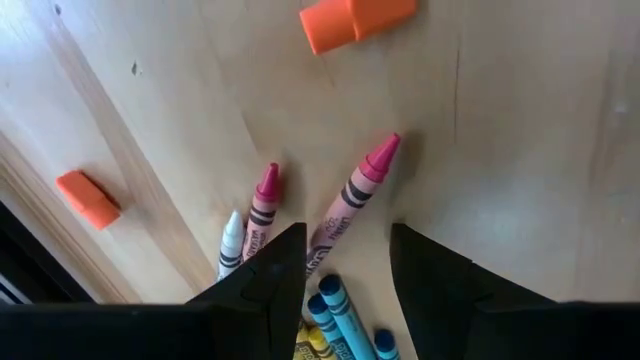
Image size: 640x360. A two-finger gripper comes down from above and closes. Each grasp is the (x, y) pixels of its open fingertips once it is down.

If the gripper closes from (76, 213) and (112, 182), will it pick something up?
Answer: Yes

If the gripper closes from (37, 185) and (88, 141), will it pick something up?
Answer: No

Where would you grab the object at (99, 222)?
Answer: [[39, 151], [137, 238]]

